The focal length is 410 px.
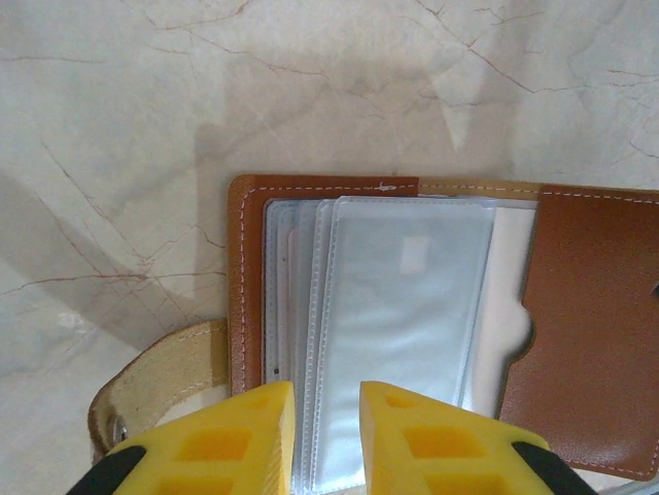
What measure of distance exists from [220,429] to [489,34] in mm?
130

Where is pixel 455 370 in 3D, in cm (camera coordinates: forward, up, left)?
(13.6, -4.1, -4.5)

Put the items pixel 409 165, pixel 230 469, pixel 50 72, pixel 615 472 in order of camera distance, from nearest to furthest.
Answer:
pixel 230 469, pixel 50 72, pixel 409 165, pixel 615 472

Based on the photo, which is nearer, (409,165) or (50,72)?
(50,72)

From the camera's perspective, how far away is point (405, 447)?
0.205ft

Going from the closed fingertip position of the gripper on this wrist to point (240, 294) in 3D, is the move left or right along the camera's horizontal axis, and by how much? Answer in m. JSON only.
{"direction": "left", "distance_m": 0.024}

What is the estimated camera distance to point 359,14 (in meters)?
0.11

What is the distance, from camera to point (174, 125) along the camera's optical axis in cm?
9.8

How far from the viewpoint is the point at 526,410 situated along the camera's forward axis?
147 millimetres

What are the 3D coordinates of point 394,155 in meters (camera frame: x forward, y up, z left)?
(0.122, 0.028, -0.022)

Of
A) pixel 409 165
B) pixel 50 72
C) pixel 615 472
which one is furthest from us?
pixel 615 472

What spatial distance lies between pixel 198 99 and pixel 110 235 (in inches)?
1.57

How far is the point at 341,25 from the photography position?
4.17 inches

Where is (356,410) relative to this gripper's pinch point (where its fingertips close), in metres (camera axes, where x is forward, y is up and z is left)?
(0.035, -0.016, -0.010)

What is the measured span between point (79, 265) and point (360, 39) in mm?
93

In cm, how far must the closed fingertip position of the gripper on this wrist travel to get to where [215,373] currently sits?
4.2

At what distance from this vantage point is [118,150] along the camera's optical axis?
9.5 centimetres

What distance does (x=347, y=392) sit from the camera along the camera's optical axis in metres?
0.12

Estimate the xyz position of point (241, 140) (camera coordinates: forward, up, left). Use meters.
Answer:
(0.105, 0.028, 0.021)

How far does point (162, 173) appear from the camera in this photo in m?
0.10

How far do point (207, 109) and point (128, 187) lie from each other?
1.07 inches

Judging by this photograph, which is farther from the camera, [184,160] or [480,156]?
[480,156]

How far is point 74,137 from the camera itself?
0.300 feet

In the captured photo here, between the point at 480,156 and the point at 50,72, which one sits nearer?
the point at 50,72

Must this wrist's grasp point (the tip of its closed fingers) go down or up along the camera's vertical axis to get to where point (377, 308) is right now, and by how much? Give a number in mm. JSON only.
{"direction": "up", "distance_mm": 17}

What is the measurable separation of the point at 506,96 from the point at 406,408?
107 mm

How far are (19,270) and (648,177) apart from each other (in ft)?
0.73
